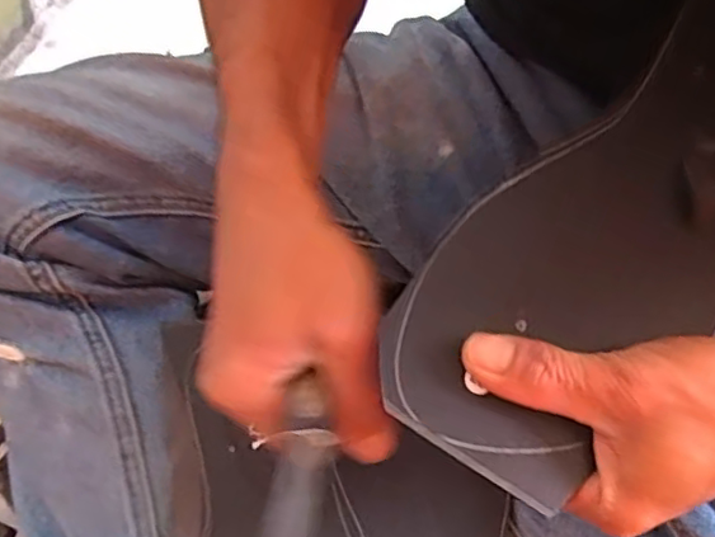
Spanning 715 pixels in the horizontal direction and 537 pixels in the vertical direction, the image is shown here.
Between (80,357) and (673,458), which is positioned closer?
(673,458)

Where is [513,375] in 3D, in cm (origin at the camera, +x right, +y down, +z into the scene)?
(5.3, 3.6, 23.3)

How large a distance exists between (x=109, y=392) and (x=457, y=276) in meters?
0.235

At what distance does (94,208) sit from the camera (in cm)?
42.8

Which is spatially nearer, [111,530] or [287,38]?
[287,38]

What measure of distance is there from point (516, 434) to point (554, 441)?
0.045 ft

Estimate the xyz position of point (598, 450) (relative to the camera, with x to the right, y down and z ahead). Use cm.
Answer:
(8.2, 6.2, 22.7)

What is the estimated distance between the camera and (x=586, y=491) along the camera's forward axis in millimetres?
228

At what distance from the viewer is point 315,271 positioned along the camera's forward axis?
0.903 feet

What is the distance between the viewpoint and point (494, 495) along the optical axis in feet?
1.256

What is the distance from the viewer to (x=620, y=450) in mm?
218

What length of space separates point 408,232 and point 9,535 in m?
0.331

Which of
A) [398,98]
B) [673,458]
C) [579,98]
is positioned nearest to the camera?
[673,458]

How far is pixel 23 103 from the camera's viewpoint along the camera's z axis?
0.425 m

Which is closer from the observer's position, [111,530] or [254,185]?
[254,185]

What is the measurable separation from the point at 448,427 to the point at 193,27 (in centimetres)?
68.7

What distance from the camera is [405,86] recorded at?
1.447ft

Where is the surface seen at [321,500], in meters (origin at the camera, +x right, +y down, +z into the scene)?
(-0.018, 0.128, 0.389)

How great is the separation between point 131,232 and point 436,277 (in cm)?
22.8

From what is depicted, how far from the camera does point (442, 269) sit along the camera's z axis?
0.265 m

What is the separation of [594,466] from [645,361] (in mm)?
41

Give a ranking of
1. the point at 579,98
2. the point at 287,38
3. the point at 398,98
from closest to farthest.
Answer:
the point at 287,38 < the point at 579,98 < the point at 398,98

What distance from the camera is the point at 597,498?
0.225 meters
